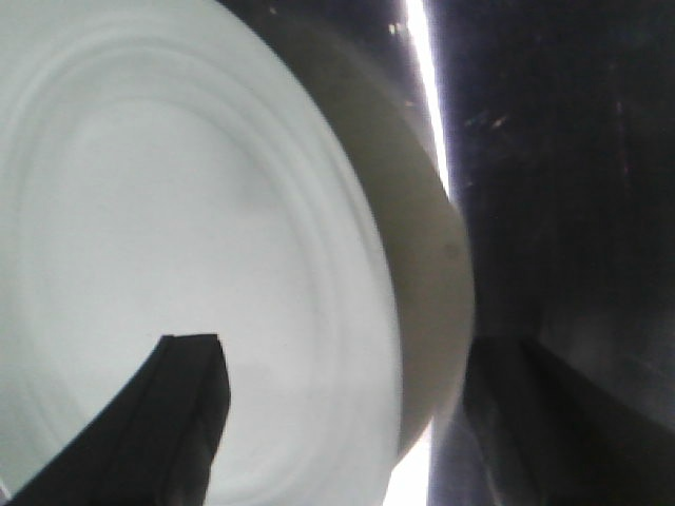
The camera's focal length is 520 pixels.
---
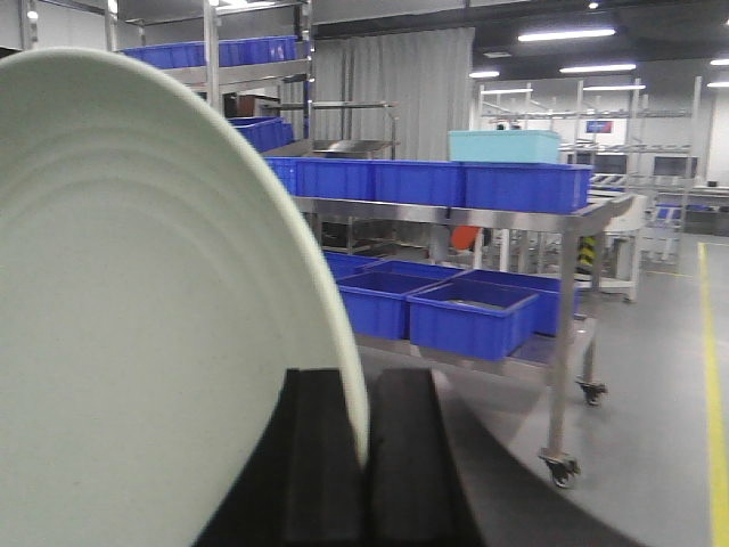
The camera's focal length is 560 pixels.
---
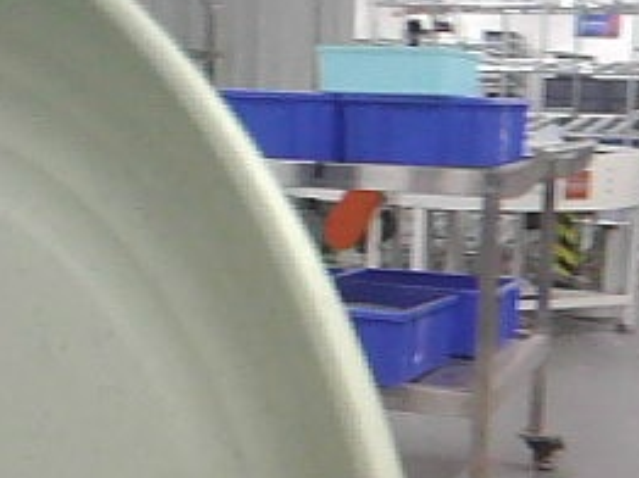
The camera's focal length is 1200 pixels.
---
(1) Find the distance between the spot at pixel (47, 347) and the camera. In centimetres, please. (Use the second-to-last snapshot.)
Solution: 17.3cm
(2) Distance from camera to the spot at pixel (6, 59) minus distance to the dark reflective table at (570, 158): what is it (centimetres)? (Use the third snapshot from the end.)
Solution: 7.0cm
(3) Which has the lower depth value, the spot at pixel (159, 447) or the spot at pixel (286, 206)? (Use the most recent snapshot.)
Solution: the spot at pixel (286, 206)
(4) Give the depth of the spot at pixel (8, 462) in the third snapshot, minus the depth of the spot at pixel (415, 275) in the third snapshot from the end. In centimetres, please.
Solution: 2.1cm
